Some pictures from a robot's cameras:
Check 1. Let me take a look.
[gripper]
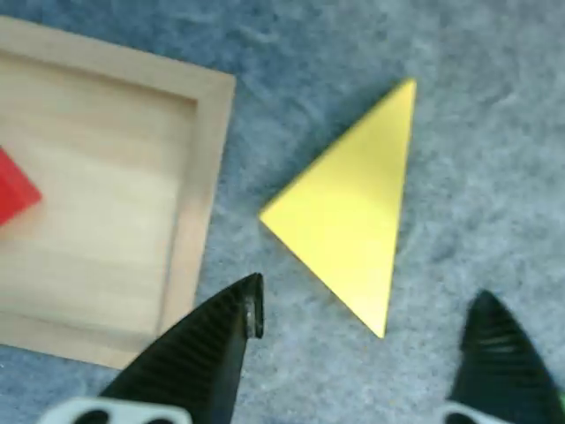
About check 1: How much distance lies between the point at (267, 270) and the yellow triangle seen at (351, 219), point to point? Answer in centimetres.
around 4.0 cm
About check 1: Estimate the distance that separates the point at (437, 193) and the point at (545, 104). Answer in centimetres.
around 4.6 cm
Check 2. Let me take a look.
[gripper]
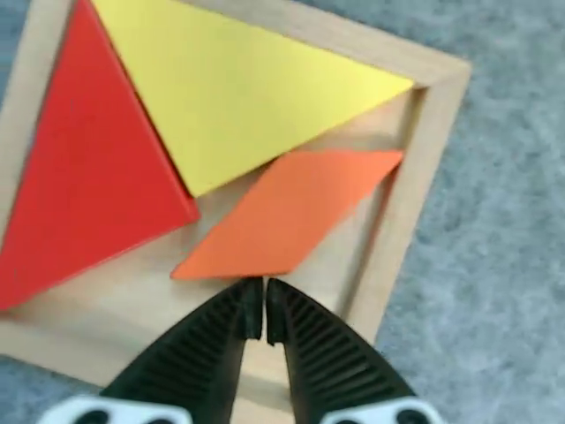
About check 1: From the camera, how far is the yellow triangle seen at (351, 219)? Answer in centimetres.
around 14.1 cm
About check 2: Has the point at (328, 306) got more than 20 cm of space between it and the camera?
nope
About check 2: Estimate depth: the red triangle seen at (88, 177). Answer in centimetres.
around 10.9 cm
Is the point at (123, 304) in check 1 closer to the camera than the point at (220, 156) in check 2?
nope
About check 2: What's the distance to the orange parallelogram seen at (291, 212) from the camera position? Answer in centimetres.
around 11.0 cm
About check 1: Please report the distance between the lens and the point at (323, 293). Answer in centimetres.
around 16.0 cm
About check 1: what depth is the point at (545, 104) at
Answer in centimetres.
around 13.6 cm
